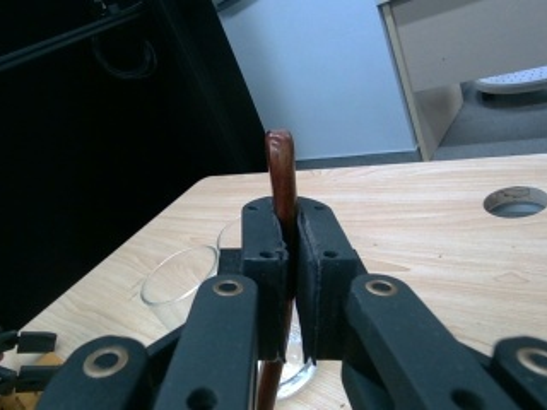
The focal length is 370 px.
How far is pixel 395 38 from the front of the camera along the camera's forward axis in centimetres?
139.0

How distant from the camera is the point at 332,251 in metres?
0.08

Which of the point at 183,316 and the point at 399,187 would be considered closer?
the point at 183,316

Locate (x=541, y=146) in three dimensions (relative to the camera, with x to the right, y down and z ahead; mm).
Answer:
(962, -213, 1388)

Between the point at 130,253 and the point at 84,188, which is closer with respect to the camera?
the point at 130,253

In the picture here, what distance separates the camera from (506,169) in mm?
395

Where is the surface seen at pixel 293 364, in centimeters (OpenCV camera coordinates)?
(1.4, 11.9, 27.7)

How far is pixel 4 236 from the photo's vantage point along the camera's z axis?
1150 millimetres

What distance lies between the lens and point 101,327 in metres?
0.44

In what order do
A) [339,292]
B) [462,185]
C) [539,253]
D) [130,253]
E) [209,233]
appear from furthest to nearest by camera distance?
1. [130,253]
2. [209,233]
3. [462,185]
4. [539,253]
5. [339,292]

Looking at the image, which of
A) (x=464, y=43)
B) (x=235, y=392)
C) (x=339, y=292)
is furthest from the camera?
(x=464, y=43)

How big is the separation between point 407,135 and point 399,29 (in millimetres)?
424

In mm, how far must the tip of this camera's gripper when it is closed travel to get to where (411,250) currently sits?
269

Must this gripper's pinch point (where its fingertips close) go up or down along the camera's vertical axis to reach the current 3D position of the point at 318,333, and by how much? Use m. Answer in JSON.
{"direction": "down", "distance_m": 0.021}

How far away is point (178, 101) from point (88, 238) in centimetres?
71.7

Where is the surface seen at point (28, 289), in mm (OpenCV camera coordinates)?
(-827, 286, 1197)

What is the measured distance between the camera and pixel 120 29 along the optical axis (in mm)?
1461

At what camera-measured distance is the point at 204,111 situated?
163.0cm

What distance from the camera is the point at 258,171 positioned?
179.2cm

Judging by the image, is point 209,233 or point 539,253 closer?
point 539,253

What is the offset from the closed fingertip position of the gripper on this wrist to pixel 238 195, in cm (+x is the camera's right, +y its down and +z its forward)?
(-6.1, -2.2, 50.3)

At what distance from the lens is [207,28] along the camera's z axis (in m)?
1.49

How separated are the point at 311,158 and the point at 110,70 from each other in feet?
3.32

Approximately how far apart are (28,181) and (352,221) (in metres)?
1.21

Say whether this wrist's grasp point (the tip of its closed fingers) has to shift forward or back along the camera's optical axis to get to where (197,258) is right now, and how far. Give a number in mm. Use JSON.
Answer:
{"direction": "forward", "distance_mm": 222}

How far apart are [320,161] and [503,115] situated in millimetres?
817

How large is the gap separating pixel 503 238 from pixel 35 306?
138.1cm
